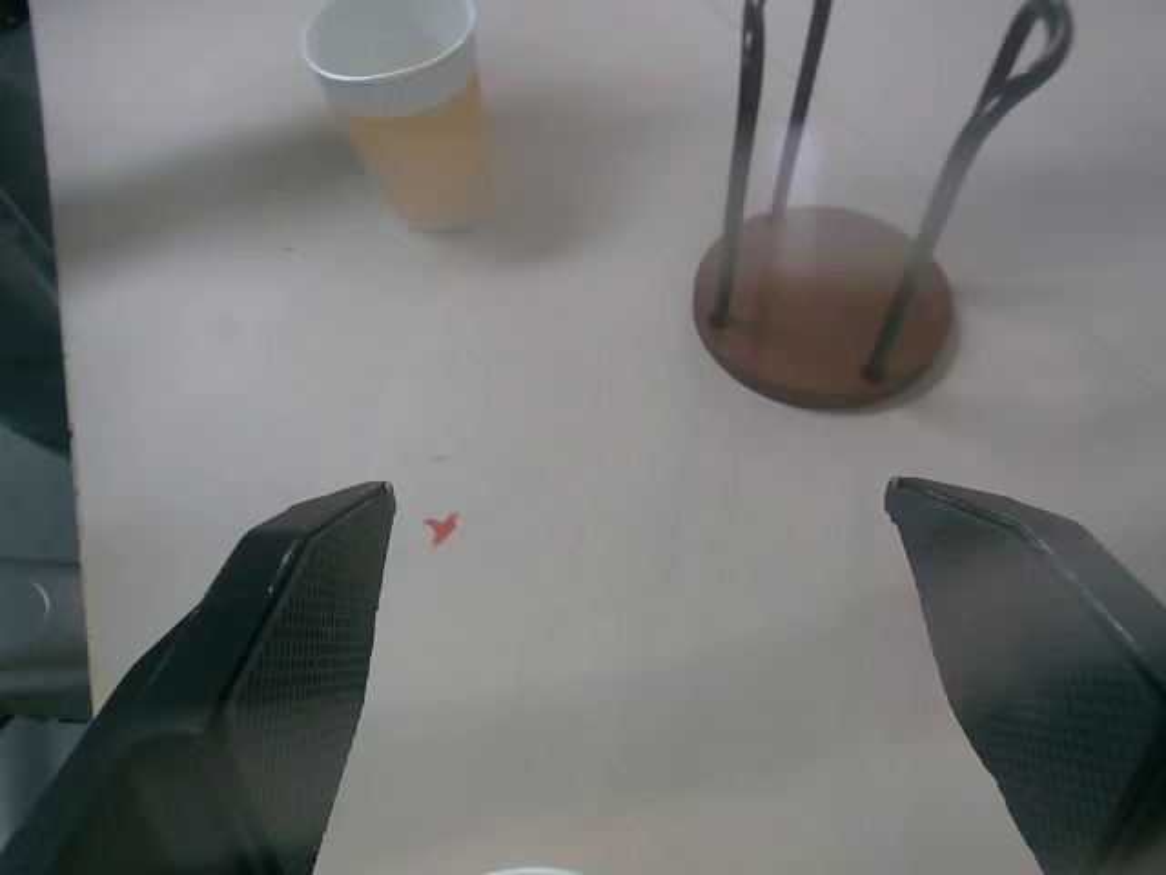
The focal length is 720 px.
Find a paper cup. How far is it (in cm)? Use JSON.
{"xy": [430, 150], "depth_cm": 31.3}
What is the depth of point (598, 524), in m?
0.26
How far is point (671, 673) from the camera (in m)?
0.23
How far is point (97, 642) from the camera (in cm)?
25.9
